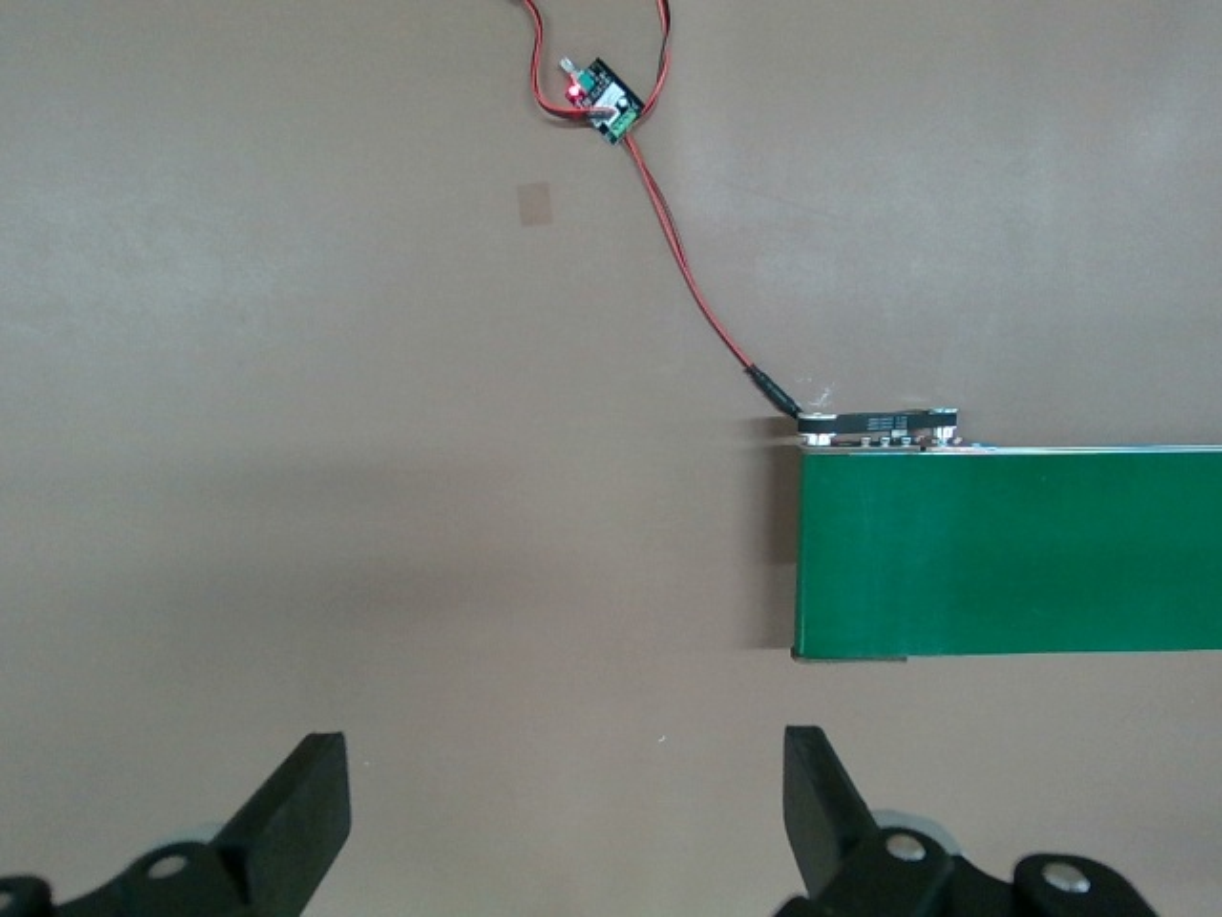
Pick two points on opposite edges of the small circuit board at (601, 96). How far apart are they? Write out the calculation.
Real size ≈ 6.4 cm
Endpoints: (567, 59), (629, 126)
Apparent size = √((629 − 567)² + (126 − 59)²) = 91 px
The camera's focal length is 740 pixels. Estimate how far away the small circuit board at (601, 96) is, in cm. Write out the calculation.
Distance = focal length × real size ÷ apparent size = 740 × 6.4 ÷ 91 = 52.0 cm
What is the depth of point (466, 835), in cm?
63.2
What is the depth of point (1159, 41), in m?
0.525
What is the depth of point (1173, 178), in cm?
54.2
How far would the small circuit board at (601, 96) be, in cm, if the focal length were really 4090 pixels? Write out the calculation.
Distance = focal length × real size ÷ apparent size = 4090 × 6.4 ÷ 91 = 287.6 cm
